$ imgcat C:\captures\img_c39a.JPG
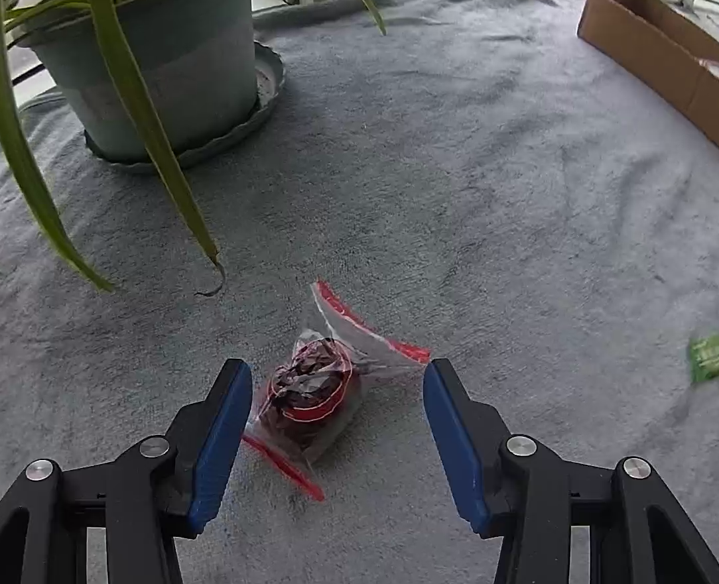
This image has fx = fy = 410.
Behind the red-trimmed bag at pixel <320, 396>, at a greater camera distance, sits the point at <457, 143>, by 10 centimetres.
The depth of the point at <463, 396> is 10 centimetres.
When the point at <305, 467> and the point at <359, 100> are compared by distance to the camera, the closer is the point at <305, 467>.
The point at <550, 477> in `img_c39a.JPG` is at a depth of 7 centimetres.
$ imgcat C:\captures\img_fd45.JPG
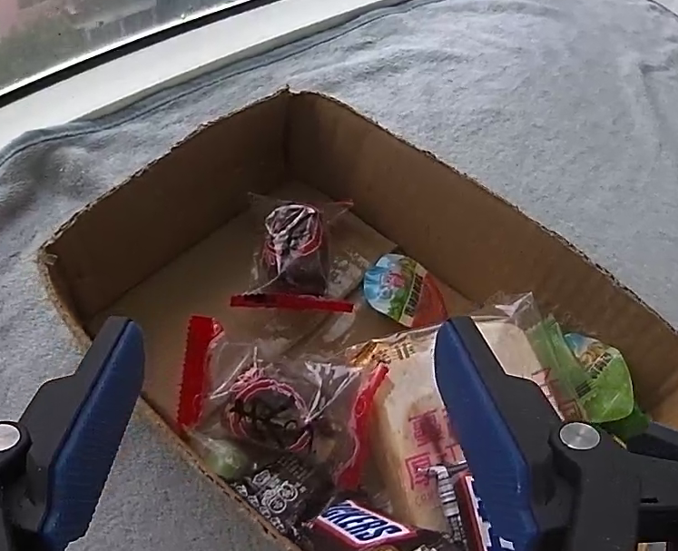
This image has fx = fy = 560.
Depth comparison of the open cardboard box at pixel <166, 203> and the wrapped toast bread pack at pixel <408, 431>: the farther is the open cardboard box.
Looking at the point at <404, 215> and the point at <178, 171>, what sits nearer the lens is the point at <178, 171>.
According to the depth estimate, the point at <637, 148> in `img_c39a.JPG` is 24 centimetres from the camera.
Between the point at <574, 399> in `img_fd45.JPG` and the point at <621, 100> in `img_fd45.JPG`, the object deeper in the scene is the point at <621, 100> in `img_fd45.JPG`.
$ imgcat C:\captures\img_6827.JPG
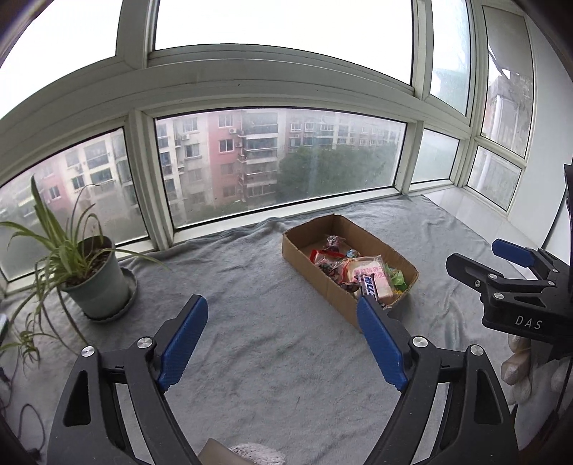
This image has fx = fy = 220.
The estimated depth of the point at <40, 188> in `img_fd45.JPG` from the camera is 29 centimetres.
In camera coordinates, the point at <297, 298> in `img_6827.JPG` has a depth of 39 centimetres.
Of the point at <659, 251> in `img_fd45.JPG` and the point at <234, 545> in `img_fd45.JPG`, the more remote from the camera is the point at <659, 251> in `img_fd45.JPG`.
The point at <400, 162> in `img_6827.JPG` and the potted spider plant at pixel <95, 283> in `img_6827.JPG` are 100 centimetres apart.
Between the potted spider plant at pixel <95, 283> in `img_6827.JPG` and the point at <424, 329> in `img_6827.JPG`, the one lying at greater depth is the point at <424, 329> in `img_6827.JPG`.
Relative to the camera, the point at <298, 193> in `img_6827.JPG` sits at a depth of 64 centimetres.
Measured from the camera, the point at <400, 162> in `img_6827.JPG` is 75 centimetres away.
